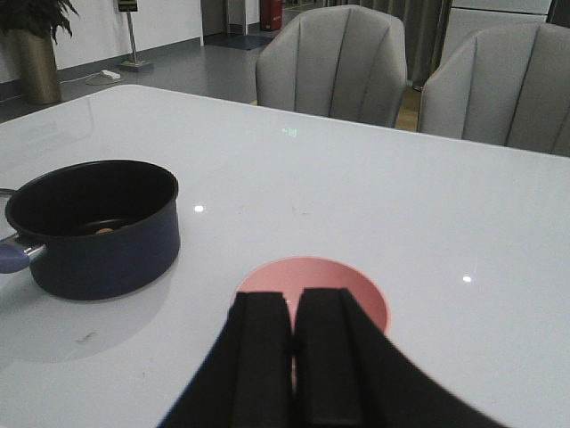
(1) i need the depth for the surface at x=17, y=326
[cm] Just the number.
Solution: 42.4
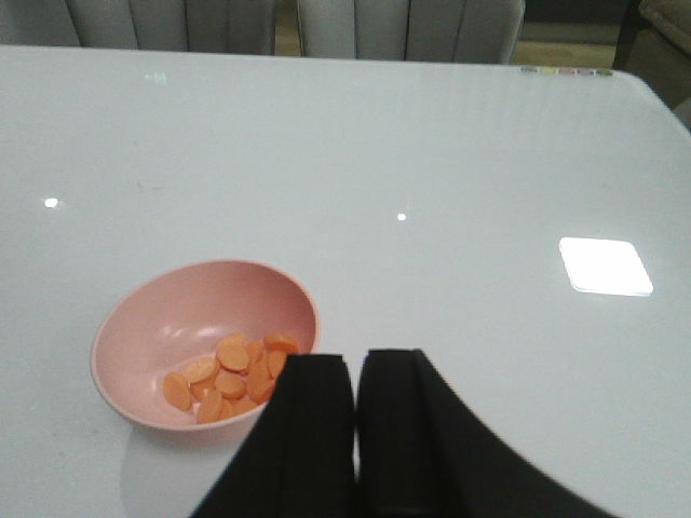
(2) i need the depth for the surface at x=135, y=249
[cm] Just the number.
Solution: 47.2
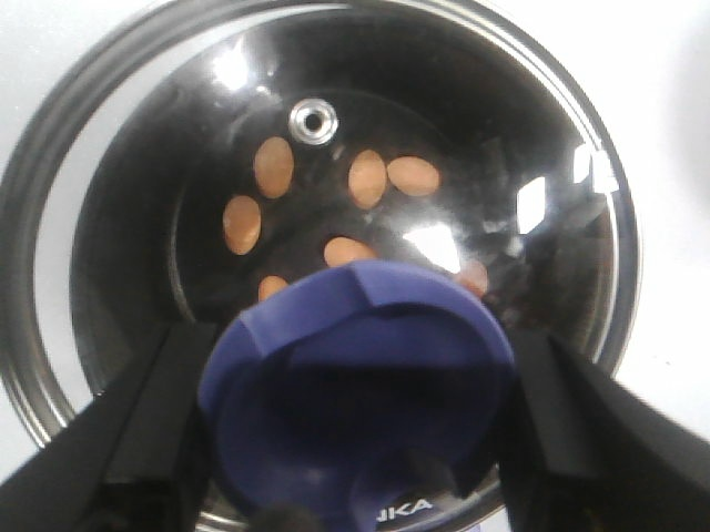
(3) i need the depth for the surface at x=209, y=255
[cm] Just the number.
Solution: 22.8
